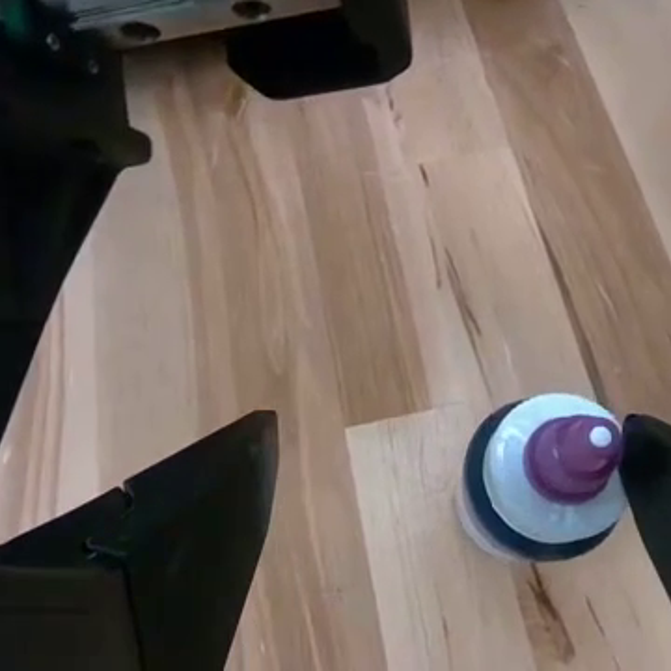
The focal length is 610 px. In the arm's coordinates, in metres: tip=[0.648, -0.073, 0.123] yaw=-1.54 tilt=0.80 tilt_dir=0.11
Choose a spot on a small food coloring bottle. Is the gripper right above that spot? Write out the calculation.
Small food coloring bottle: at (547, 479)
Spot straight below the gripper: (466, 529)
Offset right in the picture ≈ 0.015 m
Offset up in the picture ≈ -0.007 m, after correcting for the viewing angle (in raw pixels, the point is above the landing spot)
Picture right, in the arm's axes = (cos(yaw), sin(yaw)) = (cos(-1.54), sin(-1.54)) = (0.031, -1.000)
Picture up, in the arm's axes = (-sin(yaw), cos(yaw)) = (1.000, 0.031)
Move = offset right × picture right + offset up × picture up = 0.015 × (0.031, -1.000) + (-0.007) × (1.000, 0.031) = (-0.007, -0.015) m
Target = tip + move = (0.648, -0.073) + (-0.007, -0.015) = (0.641, -0.088) m
Length of the move = √((-0.007)² + (-0.015)²) = 0.017 m
Lined up (within 0.02 m)? 0.017 < 0.02, so yes
